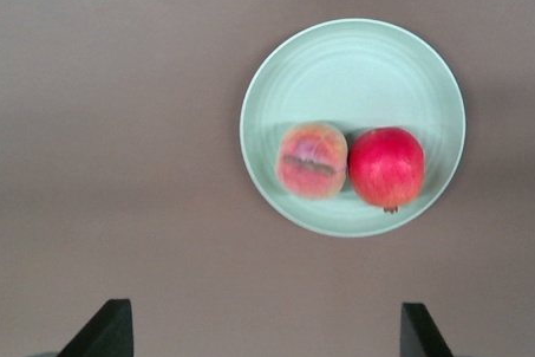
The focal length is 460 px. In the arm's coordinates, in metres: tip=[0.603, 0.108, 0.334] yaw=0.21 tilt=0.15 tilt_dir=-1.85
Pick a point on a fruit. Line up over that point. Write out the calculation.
Fruit: at (385, 162)
Going straight down, the gripper lands at: (306, 135)
Error right in the picture ≈ 0.073 m
Error up in the picture ≈ -0.020 m
Picture right, in the arm's axes = (cos(yaw), sin(yaw)) = (cos(0.21), sin(0.21)) = (0.978, 0.208)
Picture up, in the arm's axes = (-sin(yaw), cos(yaw)) = (-0.208, 0.978)
Move = error right × picture right + error up × picture up = 0.073 × (0.978, 0.208) + (-0.020) × (-0.208, 0.978) = (0.076, -0.004) m
New position = tip + move = (0.603, 0.108) + (0.076, -0.004) = (0.679, 0.104) m
Distance to move = √(0.076² + (-0.004)²) = 0.076 m
Lined up before moving (within 0.02 m)? 0.076 ≥ 0.02, so no
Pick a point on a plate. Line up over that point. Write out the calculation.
Plate: at (359, 76)
Going straight down, the gripper lands at: (306, 135)
Error right in the picture ≈ 0.052 m
Error up in the picture ≈ 0.053 m
Picture right, in the arm's axes = (cos(yaw), sin(yaw)) = (cos(0.21), sin(0.21)) = (0.978, 0.208)
Picture up, in the arm's axes = (-sin(yaw), cos(yaw)) = (-0.208, 0.978)
Move = error right × picture right + error up × picture up = 0.052 × (0.978, 0.208) + 0.053 × (-0.208, 0.978) = (0.040, 0.063) m
New position = tip + move = (0.603, 0.108) + (0.040, 0.063) = (0.643, 0.171) m
Distance to move = √(0.040² + 0.063²) = 0.075 m
Lined up before moving (within 0.02 m)? 0.075 ≥ 0.02, so no
